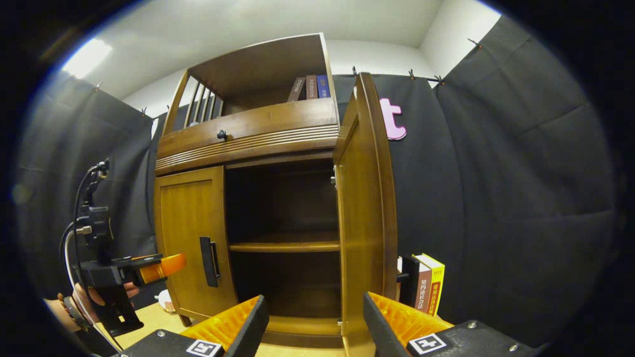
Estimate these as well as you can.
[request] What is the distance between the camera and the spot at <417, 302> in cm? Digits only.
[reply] 37.2
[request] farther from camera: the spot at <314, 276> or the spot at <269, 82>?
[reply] spot at <269, 82>
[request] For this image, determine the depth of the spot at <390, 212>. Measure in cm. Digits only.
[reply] 12.6
